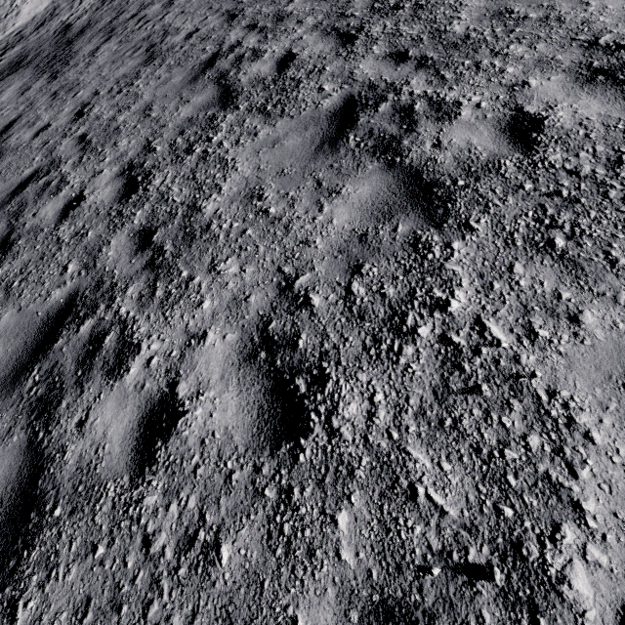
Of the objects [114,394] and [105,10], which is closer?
[114,394]

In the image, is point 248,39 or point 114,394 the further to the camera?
point 248,39

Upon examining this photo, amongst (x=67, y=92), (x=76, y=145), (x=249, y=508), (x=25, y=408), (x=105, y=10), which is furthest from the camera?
(x=105, y=10)

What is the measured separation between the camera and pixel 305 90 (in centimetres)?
450

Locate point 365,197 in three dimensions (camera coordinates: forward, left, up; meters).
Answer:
(3.03, -0.52, 1.11)

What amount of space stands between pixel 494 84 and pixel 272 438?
4.20 m

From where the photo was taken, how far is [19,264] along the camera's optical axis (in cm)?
421

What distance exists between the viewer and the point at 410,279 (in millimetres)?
2432

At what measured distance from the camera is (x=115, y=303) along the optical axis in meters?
3.24

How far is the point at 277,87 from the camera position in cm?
479

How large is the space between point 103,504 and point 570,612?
107 inches

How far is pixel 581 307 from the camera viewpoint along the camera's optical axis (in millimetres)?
1997

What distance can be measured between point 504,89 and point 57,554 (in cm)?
558

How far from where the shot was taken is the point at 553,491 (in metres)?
1.59

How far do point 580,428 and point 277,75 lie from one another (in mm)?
5866

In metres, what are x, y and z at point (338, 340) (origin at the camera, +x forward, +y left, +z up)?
(2.33, -0.19, -0.21)

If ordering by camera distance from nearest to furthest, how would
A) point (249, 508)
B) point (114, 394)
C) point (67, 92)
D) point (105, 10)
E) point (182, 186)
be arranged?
point (249, 508)
point (114, 394)
point (182, 186)
point (67, 92)
point (105, 10)

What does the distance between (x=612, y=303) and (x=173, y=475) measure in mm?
3081

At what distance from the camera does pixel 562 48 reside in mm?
3391

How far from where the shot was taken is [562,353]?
189 centimetres

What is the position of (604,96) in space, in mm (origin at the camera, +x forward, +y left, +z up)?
(2869, -2676, 1986)

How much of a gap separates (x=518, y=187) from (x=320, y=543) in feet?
9.79

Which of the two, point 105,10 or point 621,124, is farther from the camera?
point 105,10
